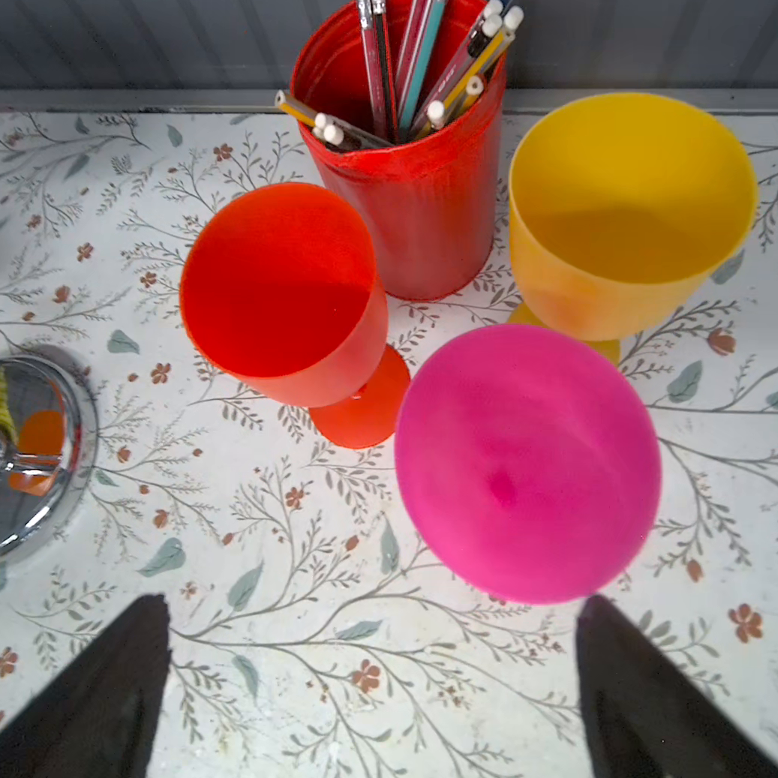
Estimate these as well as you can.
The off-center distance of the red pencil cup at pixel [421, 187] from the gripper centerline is 1.1 inches right.
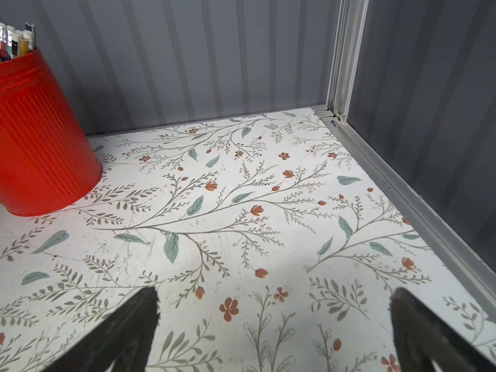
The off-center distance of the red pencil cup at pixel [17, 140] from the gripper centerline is 10.0 inches left.
